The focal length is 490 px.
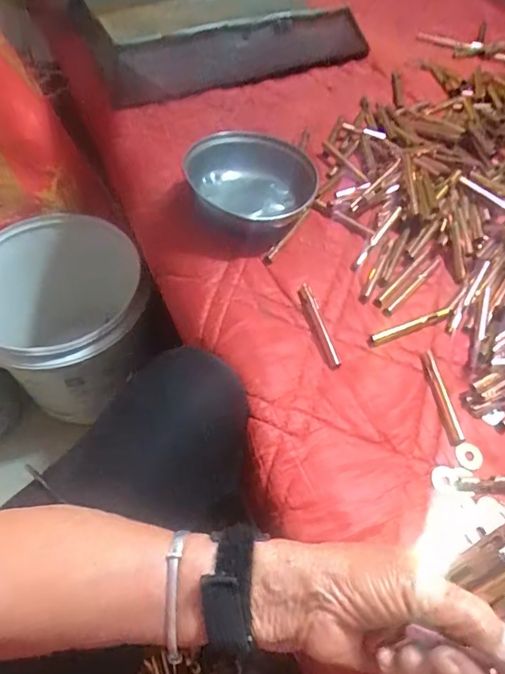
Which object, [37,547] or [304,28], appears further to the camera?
[304,28]

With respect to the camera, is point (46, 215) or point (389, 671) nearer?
point (389, 671)

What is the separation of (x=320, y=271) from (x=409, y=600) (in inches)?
12.62

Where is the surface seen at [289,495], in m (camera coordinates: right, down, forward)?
(0.029, 0.123, 0.375)

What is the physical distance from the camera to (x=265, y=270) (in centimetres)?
49.3

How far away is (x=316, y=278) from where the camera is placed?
0.491 metres

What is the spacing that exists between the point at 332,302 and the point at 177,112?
0.362 m

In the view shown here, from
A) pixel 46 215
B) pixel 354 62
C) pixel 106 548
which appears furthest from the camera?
pixel 46 215

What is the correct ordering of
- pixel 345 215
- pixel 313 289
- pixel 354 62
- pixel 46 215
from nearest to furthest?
pixel 313 289 → pixel 345 215 → pixel 354 62 → pixel 46 215

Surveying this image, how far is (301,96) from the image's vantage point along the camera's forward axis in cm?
69.3

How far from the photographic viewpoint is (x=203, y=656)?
621 mm

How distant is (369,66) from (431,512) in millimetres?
614

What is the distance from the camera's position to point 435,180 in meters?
0.569

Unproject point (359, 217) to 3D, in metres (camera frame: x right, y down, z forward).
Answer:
(0.118, -0.132, 0.536)

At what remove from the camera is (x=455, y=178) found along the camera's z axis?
538 millimetres

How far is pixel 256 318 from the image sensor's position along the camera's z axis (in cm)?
46.6

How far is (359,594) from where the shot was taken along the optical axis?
25.4 cm

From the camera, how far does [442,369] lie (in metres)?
0.448

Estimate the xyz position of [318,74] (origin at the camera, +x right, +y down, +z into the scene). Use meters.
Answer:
(0.092, -0.365, 0.676)

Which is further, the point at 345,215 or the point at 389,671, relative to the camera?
the point at 345,215

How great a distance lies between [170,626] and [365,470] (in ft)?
0.610

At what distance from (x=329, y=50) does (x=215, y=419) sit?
568 mm

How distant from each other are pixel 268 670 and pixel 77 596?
0.388m
